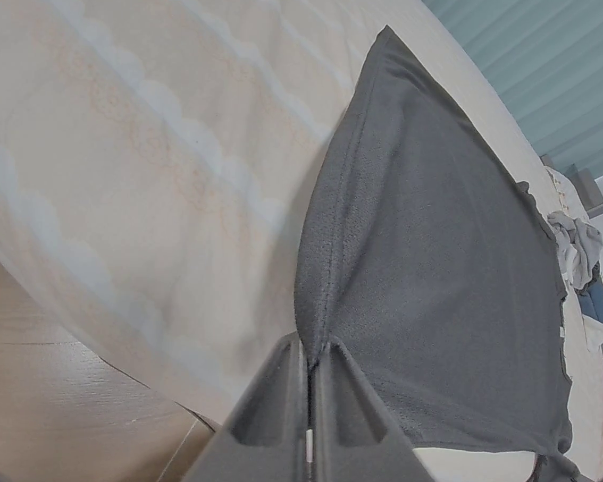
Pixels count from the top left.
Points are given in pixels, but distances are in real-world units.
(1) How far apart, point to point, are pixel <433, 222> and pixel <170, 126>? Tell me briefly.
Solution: Best guess: 19.3 cm.
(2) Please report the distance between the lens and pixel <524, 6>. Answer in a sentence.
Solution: I'd estimate 83.8 cm.
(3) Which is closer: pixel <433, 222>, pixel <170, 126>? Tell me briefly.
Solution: Pixel <170, 126>, I think.
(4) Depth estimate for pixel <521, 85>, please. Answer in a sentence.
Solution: That's 114.6 cm.
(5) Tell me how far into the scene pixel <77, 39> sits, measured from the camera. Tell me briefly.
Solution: Somewhere near 9.0 cm.
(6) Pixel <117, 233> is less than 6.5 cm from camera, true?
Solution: no
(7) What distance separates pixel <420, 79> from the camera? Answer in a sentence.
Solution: That's 28.3 cm.
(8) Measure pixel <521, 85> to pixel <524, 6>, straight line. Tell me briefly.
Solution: Looks like 45.5 cm.
